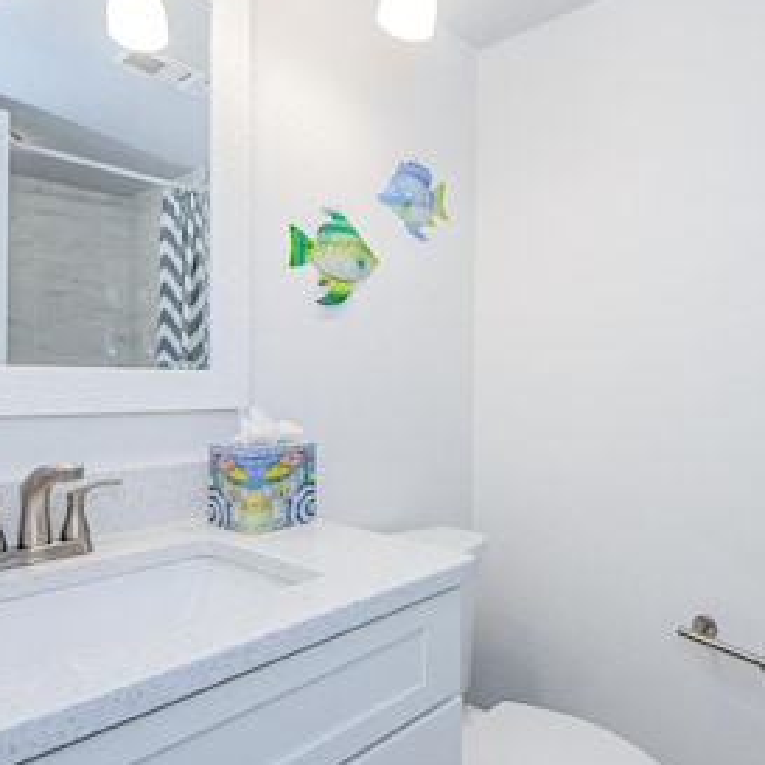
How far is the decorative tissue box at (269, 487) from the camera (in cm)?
117.7
